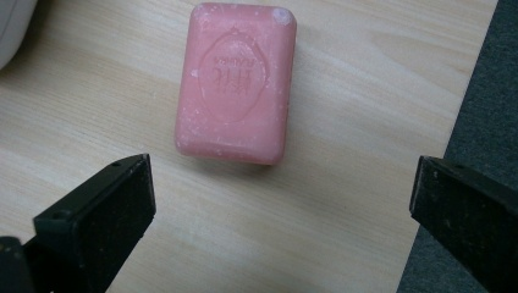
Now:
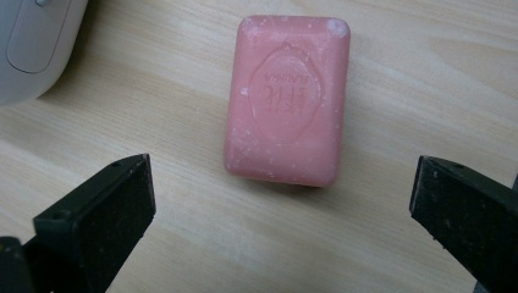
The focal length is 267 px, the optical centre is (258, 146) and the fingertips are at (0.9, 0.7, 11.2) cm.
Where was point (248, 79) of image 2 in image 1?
[198, 62]
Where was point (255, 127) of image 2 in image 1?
[204, 107]
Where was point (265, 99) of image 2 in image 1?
[214, 80]
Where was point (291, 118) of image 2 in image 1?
[237, 98]
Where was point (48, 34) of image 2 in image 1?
out of view
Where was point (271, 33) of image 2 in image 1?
[221, 19]
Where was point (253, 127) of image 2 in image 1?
[202, 107]
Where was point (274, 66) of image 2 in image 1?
[222, 50]
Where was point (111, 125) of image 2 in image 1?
[66, 109]
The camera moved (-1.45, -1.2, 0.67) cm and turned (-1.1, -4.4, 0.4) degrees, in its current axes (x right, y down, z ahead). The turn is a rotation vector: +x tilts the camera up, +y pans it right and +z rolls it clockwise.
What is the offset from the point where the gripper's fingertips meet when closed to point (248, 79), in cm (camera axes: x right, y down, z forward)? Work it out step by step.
Match in image 1: (198, 62)
Lens distortion: small
Without the rotation = (198, 62) rotated by (1.1, 4.4, -0.4) degrees = (218, 58)
Shift in x = 218 − 248 = -30 px
Pixels from centre = 218 − 258 = -40 px
Depth = (focal length × move right − pixels from centre × move ahead) / shift = (267 × (-1.45) − (-40) × 0.67) / (-30) = (-387.15 − (-26.8)) / (-30) = -360.35 / (-30) = 12.0 cm
Right of the camera = (x − centre x) × depth / focal length = (248 − 258) × 12.0 / 267 = -0.4 cm
Down from the camera = (y − centre y) × depth / focal length = (79 − 146) × 12.0 / 267 = -3.0 cm
Offset = (right, down, depth) − fingertips = (-0.4, -3.0, 12.0) − (0.9, 0.7, 11.2) = (-1.3, -3.7, 0.8) cm
If I closed now, would that point be between the fingertips? no
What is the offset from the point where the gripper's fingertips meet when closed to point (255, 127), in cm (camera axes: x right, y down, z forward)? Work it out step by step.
Match in image 1: (204, 107)
Lens distortion: small
Without the rotation = (204, 107) rotated by (1.1, 4.4, -0.4) degrees = (225, 103)
Shift in x = 225 − 255 = -30 px
Pixels from centre = 225 − 258 = -33 px
Depth = (focal length × move right − pixels from centre × move ahead) / shift = (267 × (-1.45) − (-33) × 0.67) / (-30) = (-387.15 − (-22.11)) / (-30) = -365.04 / (-30) = 12.2 cm
Right of the camera = (x − centre x) × depth / focal length = (255 − 258) × 12.2 / 267 = -0.1 cm
Down from the camera = (y − centre y) × depth / focal length = (127 − 146) × 12.2 / 267 = -0.9 cm
Offset = (right, down, depth) − fingertips = (-0.1, -0.9, 12.2) − (0.9, 0.7, 11.2) = (-1.0, -1.6, 1.0) cm
If I closed now, would that point be between the fingertips? maybe
